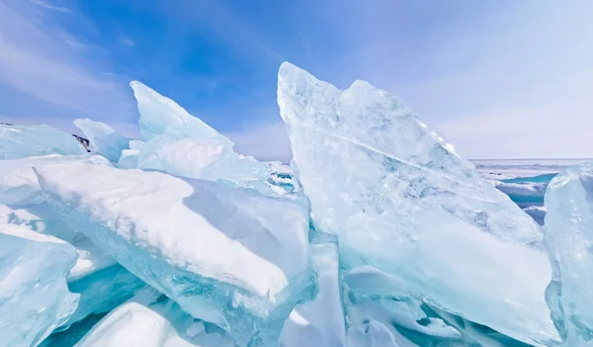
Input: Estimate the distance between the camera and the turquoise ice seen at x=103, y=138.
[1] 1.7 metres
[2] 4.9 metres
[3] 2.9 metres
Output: [3]
